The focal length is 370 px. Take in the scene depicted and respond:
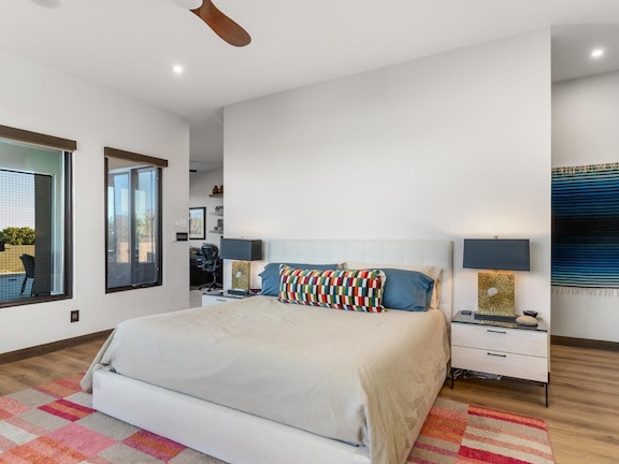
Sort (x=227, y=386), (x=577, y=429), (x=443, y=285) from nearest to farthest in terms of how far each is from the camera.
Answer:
(x=227, y=386) → (x=577, y=429) → (x=443, y=285)

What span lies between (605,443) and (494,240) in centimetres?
137

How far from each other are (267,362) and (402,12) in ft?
8.62

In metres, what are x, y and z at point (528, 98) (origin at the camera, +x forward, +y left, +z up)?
(3.07, -1.78, 1.09)

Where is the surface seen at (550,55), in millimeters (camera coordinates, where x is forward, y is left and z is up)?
(3226, -2062, 1515)

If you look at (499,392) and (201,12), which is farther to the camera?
(499,392)

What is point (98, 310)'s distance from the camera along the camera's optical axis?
163 inches

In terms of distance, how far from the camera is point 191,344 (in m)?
2.07

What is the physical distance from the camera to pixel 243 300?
3298 millimetres

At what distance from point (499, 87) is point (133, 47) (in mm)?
3191

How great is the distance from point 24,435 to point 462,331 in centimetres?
295

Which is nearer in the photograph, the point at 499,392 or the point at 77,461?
the point at 77,461

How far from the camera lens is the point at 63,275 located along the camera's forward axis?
3.87m

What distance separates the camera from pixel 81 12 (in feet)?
8.84

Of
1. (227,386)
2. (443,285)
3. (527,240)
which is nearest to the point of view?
(227,386)

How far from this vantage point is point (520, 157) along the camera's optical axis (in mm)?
3091

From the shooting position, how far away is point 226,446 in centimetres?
188

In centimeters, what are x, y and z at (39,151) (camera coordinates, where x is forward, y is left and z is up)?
(373, 279, 82)

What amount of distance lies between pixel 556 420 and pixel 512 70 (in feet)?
8.71

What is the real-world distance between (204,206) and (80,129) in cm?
521

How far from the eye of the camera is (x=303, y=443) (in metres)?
1.66

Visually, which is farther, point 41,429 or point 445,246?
point 445,246

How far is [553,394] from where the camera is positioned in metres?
2.82
